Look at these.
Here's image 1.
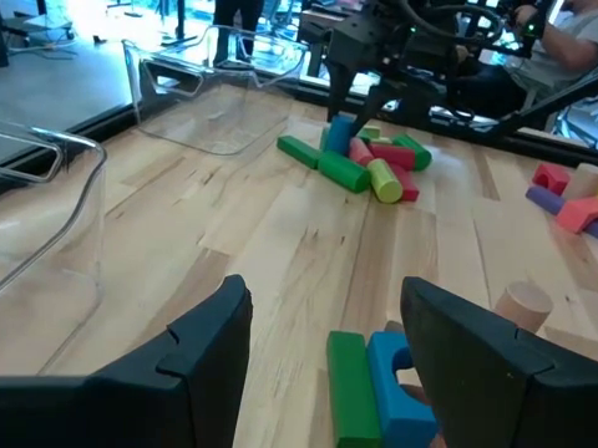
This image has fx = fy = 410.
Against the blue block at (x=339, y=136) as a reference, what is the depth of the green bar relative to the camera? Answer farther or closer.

closer

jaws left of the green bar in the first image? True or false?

true

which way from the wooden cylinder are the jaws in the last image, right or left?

left

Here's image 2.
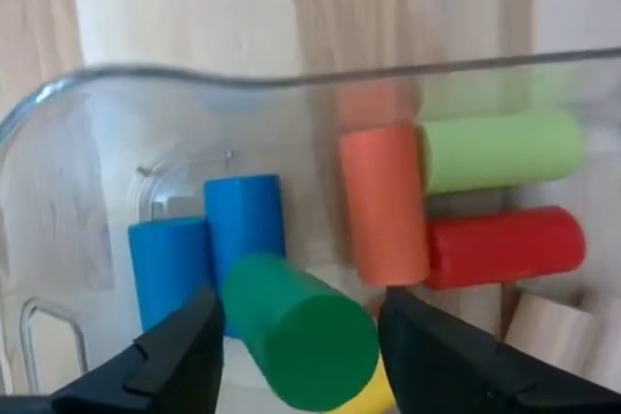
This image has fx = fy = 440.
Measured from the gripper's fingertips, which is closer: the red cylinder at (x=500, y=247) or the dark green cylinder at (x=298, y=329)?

dark green cylinder

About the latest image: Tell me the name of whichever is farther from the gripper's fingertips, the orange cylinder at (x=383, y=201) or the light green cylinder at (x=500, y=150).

light green cylinder

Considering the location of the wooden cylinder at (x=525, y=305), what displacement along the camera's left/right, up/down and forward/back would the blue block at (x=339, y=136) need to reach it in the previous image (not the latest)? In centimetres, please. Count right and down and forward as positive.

[9.0, 16.7, -25.1]

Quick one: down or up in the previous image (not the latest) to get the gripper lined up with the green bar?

down

